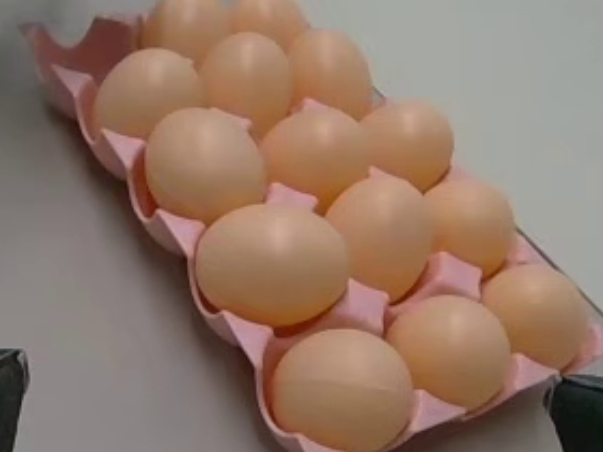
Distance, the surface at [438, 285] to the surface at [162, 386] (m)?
0.102m
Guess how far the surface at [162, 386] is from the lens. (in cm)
27.1cm
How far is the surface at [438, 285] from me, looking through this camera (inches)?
11.8in
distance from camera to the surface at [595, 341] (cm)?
31.1cm
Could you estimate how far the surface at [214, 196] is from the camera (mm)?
285mm
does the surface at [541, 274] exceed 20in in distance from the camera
No
